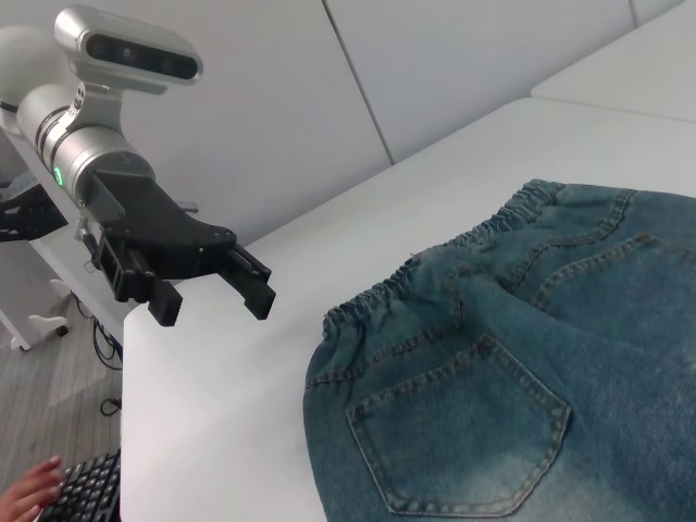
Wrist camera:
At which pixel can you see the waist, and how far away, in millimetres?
(x=435, y=284), 533 mm
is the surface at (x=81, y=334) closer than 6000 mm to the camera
Yes
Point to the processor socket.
Not in view
